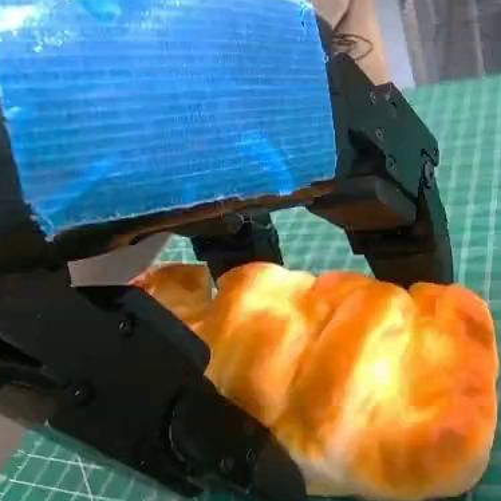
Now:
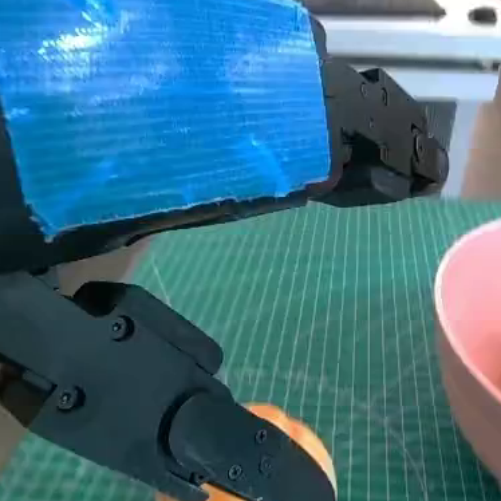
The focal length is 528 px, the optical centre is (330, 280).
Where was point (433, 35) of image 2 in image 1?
out of view
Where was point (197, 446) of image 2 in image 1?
on the gripper
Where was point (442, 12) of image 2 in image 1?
out of view
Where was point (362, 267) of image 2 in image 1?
out of view
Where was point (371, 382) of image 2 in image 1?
out of view
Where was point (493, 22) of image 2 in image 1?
out of view
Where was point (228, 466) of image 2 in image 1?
on the gripper
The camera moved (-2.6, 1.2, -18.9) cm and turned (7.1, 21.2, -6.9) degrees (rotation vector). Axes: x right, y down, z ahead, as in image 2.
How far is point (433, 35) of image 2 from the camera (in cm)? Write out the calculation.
Match in image 1: out of view, so can't triangulate
Depth by eye ≈ 99.1 cm
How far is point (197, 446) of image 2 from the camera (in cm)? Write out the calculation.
Match in image 1: it moves with the camera, so can't triangulate
Depth by eye ≈ 9.0 cm
